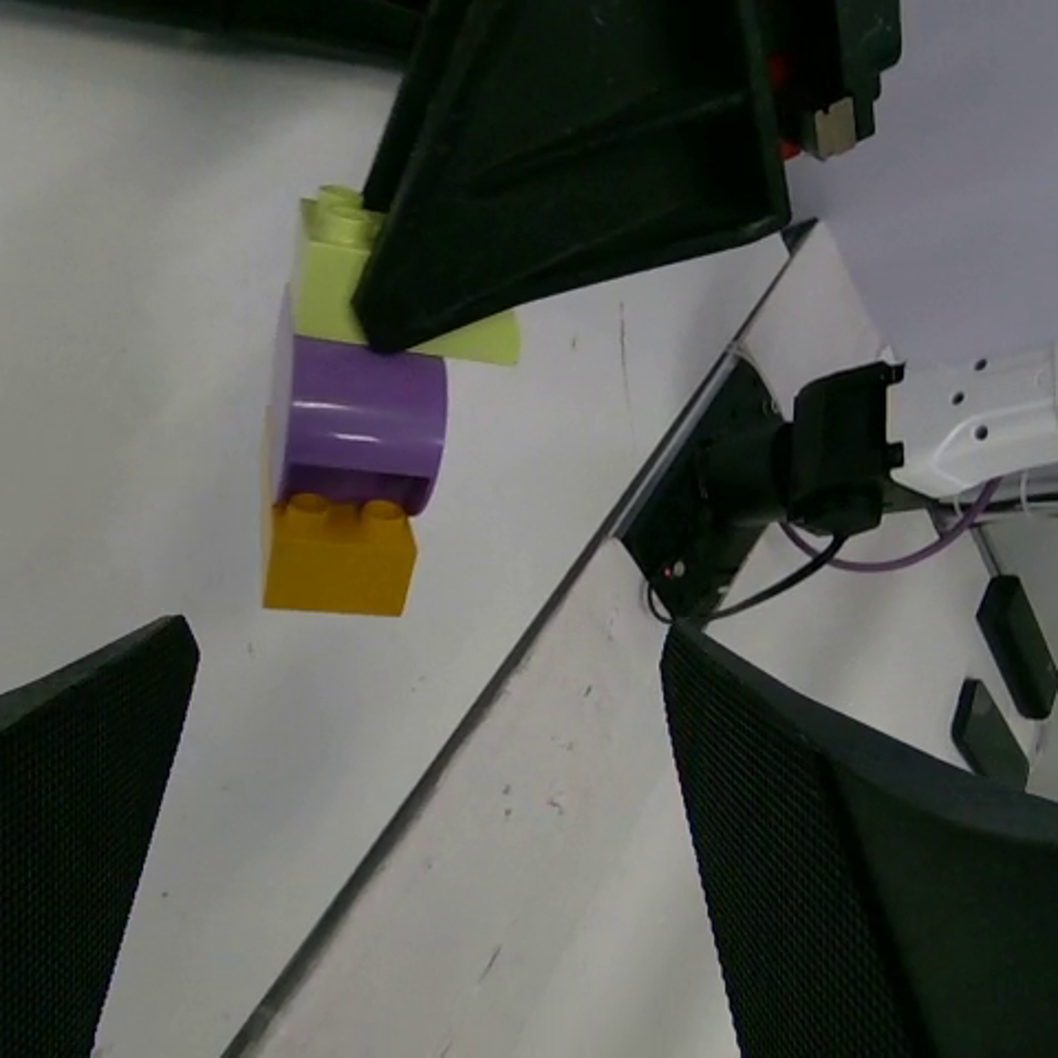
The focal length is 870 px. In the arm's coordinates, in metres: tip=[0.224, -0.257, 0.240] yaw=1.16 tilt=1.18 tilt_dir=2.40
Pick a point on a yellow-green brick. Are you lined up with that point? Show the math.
Yellow-green brick: at (336, 225)
Going straight down, the gripper lands at: (76, 663)
Gap right in the picture ~ -0.017 m, after correcting for the viewing angle (in raw pixels, the point is right of the landing spot)
Gap up in the picture ~ 0.076 m
Picture right, in the arm's axes = (cos(yaw), sin(yaw)) = (cos(1.16), sin(1.16)) = (0.399, 0.917)
Picture up, in the arm's axes = (-sin(yaw), cos(yaw)) = (-0.917, 0.399)
Move = gap right * picture right + gap up * picture up = -0.017 * (0.399, 0.917) + 0.076 * (-0.917, 0.399) = (-0.076, 0.015) m
New position = tip + move = (0.224, -0.257) + (-0.076, 0.015) = (0.148, -0.242) m
Distance to move = sqrt((-0.076)**2 + 0.015**2) = 0.077 m
Lined up (within 0.02 m)? 0.077 >= 0.02, so no
